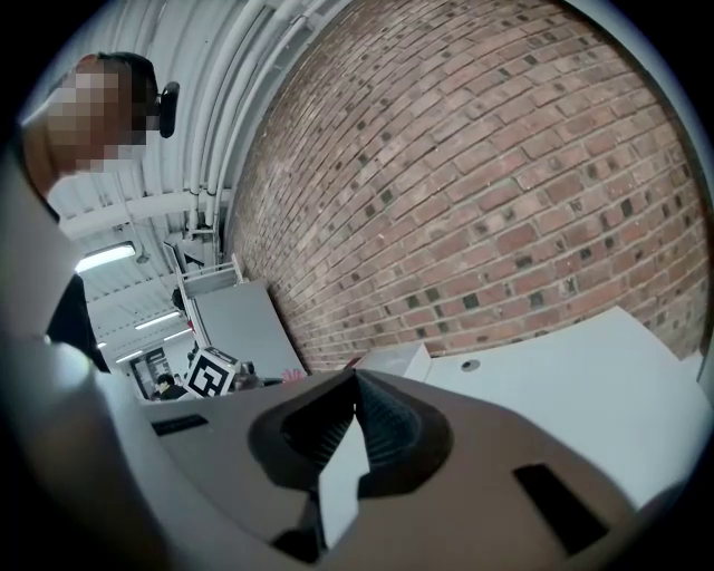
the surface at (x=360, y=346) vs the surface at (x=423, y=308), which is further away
the surface at (x=360, y=346)
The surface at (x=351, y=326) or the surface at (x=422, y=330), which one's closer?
the surface at (x=422, y=330)
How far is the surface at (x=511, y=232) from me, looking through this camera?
approximately 33 cm
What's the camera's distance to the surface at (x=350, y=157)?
approximately 54 cm
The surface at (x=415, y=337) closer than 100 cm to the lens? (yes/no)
yes
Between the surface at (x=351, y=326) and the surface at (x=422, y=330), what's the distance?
approximately 34 cm
